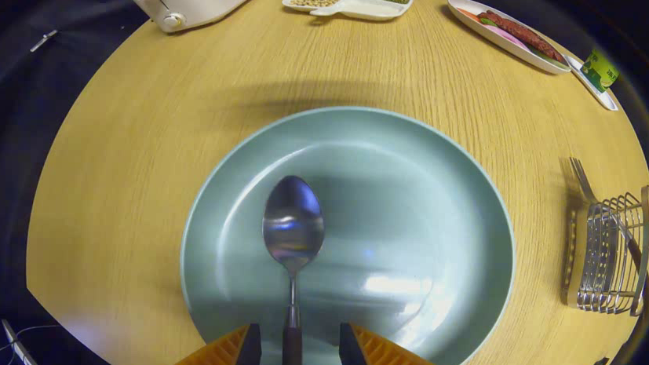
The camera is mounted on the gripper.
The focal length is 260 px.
<question>Let me know the depth of the pale green plate located at (420, 195).
[A] 31.1 cm
[B] 108.9 cm
[C] 16.6 cm
[D] 58.2 cm</question>
<answer>C</answer>
<question>The surface at (146, 286) or the round wooden table located at (129, 172), which one's closer?
[A] the surface at (146, 286)
[B] the round wooden table located at (129, 172)</question>
<answer>A</answer>
<question>How far back from the lens is the metal spoon located at (293, 231)?
[A] 14.3 cm
[B] 6.3 cm
[C] 21.5 cm
[D] 9.5 cm</question>
<answer>A</answer>
<question>Find which of the surface at (88, 228) and the surface at (118, 335) lies farther from the camera.
[A] the surface at (118, 335)
[B] the surface at (88, 228)</question>
<answer>B</answer>
<question>From this vantage point, how far off is the surface at (383, 64)?
[A] 41.9 cm
[B] 78.7 cm
[C] 22.3 cm
[D] 147.8 cm</question>
<answer>C</answer>
<question>How far into the scene is the surface at (148, 228), counting from the camera?
[A] 17.7 cm
[B] 11.3 cm
[C] 27.7 cm
[D] 7.2 cm</question>
<answer>A</answer>
<question>If I'm looking through this camera, how far away is the surface at (233, 123)?
[A] 97.8 cm
[B] 45.0 cm
[C] 20.7 cm
[D] 9.5 cm</question>
<answer>C</answer>
